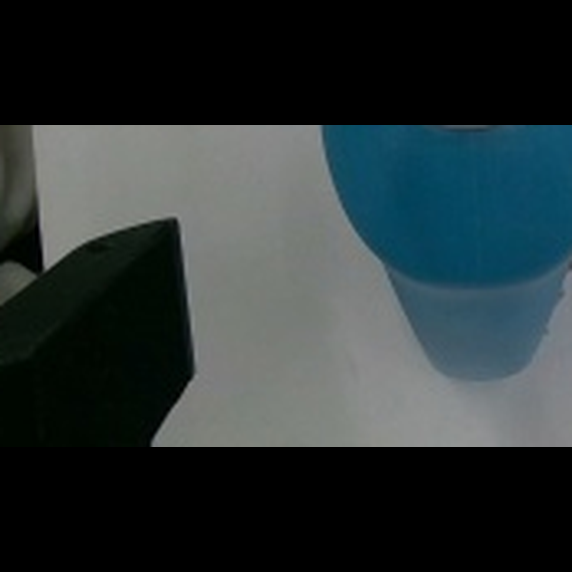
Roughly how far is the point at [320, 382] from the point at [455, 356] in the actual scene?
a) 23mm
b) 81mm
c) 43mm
b
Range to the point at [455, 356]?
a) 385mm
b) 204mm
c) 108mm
b
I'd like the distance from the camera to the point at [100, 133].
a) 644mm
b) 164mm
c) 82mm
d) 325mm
d
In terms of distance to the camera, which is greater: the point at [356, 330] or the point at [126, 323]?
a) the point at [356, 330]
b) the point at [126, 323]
a
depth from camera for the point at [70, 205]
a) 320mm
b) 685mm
a
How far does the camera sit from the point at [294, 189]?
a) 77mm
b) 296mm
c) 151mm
b
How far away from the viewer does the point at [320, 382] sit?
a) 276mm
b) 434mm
a
